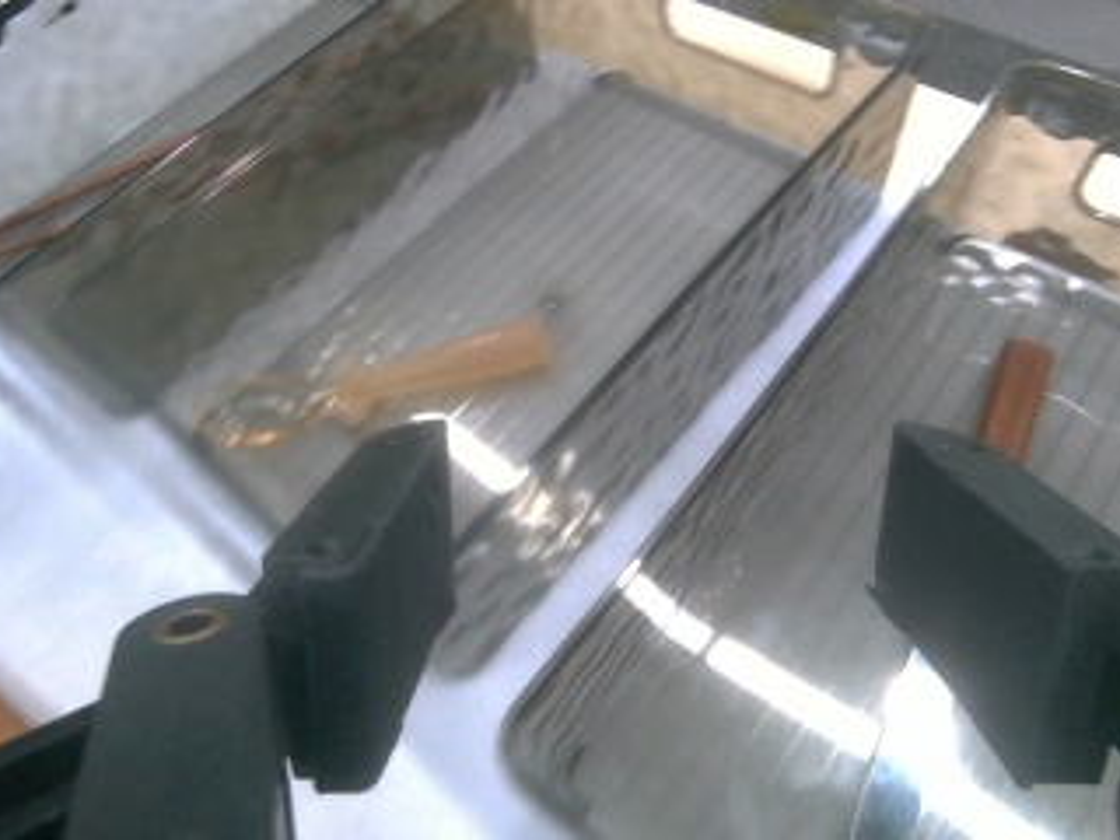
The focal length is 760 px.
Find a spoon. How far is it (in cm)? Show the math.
Location: (274, 407)
Opposite edges: (196, 427), (551, 345)
Span in pixels = √((551 − 196)² + (427 − 345)²) = 364 px
Physical span ≈ 13.8 cm
Distance = focal length × physical span ÷ span in pixels = 760 × 13.8 ÷ 364 = 28.8 cm
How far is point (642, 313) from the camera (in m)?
0.298
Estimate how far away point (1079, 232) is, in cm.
27.4
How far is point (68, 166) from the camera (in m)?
0.369
